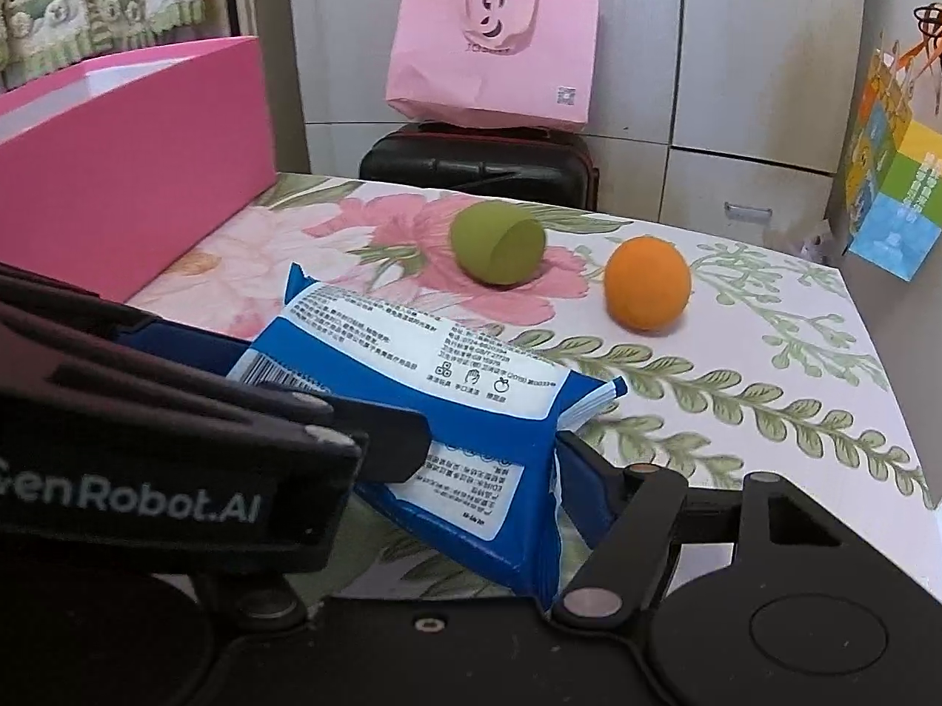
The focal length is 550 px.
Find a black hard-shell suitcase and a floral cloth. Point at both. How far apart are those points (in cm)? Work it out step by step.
Black hard-shell suitcase: pixel (515, 163), depth ≈ 76.2 cm
Floral cloth: pixel (766, 374), depth ≈ 20.6 cm
Offset across the image ≈ 24.8 cm
Depth offset = 76.2 - 20.6 = 55.6 cm
Distance = √(offset across the image² + depth offset²) = √(24.8² + 55.6²) = 60.9 cm
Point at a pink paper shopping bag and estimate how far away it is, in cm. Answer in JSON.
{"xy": [495, 44], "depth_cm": 74.3}
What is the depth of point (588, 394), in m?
0.141
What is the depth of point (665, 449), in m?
0.178
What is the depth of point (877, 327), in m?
0.613
